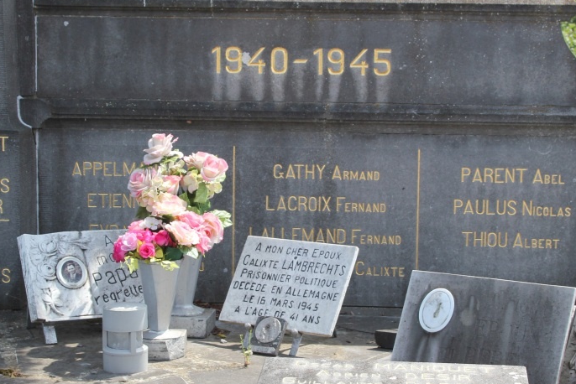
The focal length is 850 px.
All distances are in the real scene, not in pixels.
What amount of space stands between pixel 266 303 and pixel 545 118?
262 centimetres

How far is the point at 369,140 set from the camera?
6676mm

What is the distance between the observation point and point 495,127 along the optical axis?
21.7 feet

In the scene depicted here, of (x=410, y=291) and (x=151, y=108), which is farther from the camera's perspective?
(x=151, y=108)

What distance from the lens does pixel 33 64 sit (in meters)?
6.61

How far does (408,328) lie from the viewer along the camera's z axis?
16.0 ft

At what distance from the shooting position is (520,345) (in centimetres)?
449

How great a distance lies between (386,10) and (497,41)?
0.90 metres

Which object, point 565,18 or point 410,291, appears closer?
point 410,291

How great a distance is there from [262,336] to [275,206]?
137 centimetres

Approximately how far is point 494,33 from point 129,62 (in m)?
2.87

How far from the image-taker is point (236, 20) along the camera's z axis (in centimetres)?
665

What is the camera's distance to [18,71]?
6.59 metres

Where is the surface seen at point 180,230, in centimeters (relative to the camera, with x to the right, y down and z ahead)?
(-68, 24, 541)

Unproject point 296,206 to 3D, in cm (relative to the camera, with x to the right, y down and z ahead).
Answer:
(7, 12, 672)

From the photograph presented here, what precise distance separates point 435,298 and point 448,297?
8cm

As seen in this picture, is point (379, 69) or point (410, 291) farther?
point (379, 69)

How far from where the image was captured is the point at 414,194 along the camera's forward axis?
6676 mm

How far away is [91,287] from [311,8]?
2686mm

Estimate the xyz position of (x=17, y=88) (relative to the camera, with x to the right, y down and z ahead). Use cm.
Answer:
(-210, -80, 660)

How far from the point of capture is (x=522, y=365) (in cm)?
445
